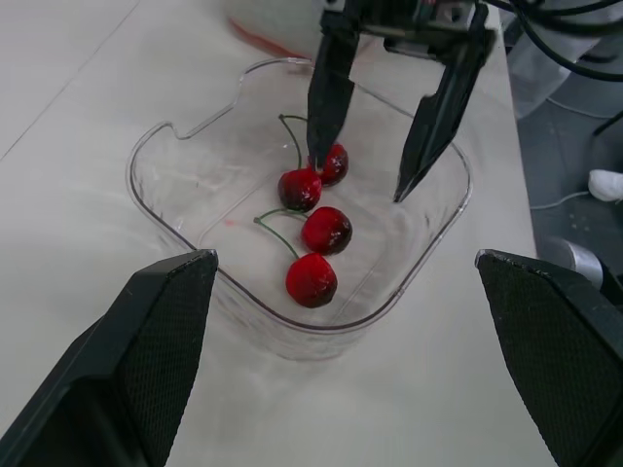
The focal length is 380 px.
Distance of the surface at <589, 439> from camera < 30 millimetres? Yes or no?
No.
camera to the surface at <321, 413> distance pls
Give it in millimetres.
It's 204 millimetres away.
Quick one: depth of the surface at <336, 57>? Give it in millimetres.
It's 201 millimetres away.
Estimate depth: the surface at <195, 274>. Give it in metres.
Looks like 0.087 metres.
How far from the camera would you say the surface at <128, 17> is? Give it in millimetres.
It's about 377 millimetres away.
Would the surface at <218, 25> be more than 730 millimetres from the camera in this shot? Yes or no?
No.
